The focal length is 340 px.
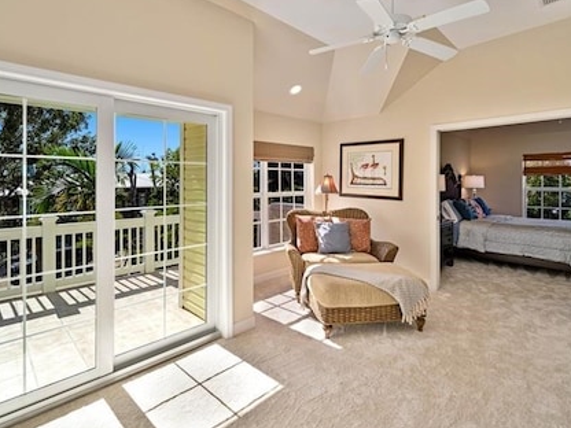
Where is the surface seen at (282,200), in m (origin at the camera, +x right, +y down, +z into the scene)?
(-0.06, -0.23, 5.07)

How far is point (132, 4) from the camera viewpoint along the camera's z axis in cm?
223

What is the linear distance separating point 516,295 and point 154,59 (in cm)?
471

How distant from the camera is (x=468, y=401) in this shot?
2273 millimetres

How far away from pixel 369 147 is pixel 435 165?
978mm

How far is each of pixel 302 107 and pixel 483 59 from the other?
2.27m

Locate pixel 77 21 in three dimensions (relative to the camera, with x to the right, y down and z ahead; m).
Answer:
(-1.33, -1.24, 2.01)

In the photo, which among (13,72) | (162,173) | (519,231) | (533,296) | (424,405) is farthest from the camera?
(519,231)

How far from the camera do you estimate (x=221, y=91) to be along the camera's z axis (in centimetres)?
283

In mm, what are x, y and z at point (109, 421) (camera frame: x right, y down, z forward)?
(-1043, 1207, 2068)

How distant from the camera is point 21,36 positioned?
5.96 feet

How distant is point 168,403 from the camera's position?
2219 millimetres

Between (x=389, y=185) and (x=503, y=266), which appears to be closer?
(x=389, y=185)

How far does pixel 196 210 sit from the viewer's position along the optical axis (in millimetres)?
2943

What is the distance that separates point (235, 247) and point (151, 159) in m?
1.07

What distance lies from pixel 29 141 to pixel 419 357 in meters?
3.17

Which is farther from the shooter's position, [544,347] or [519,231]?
[519,231]

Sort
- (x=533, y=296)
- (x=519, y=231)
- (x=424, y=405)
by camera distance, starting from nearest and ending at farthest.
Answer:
(x=424, y=405) < (x=533, y=296) < (x=519, y=231)

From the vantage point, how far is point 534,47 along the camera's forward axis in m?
3.38

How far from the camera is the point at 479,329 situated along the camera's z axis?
10.8 ft

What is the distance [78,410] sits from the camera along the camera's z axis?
216 centimetres

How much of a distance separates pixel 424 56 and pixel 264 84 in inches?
77.0
